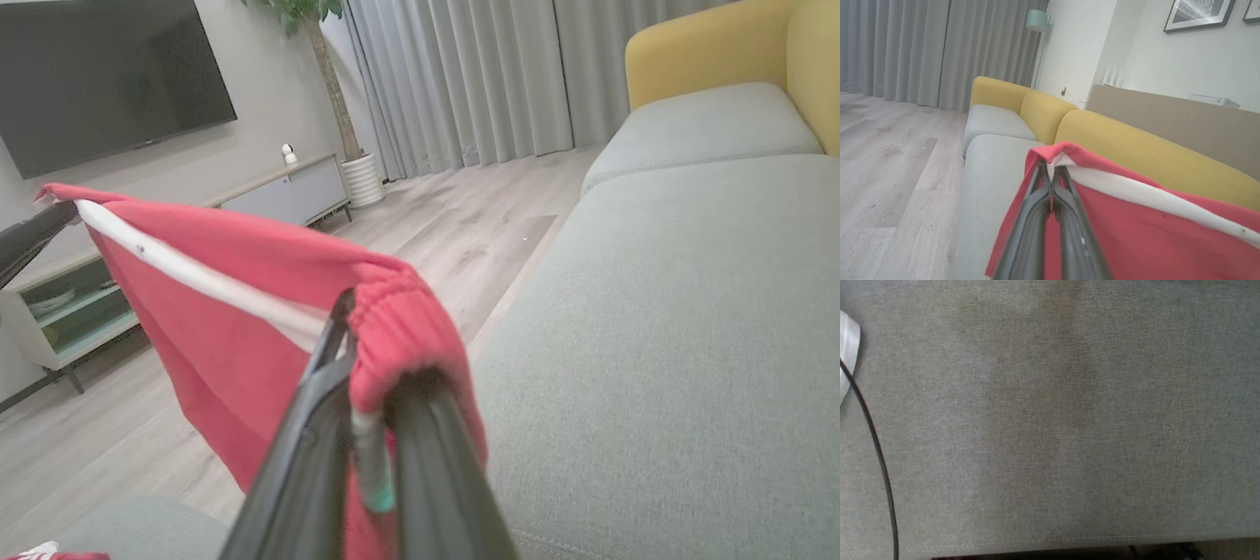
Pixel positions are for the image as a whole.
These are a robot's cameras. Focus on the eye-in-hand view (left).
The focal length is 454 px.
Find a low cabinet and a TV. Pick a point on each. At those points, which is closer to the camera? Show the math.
Low cabinet: at (276, 192), depth ≈ 268.9 cm
TV: at (83, 82), depth ≈ 213.5 cm
Depths: 213.5 < 268.9
Closer to the camera: TV
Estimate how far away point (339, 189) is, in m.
3.156
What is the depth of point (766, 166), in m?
0.956
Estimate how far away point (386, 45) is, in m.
3.703
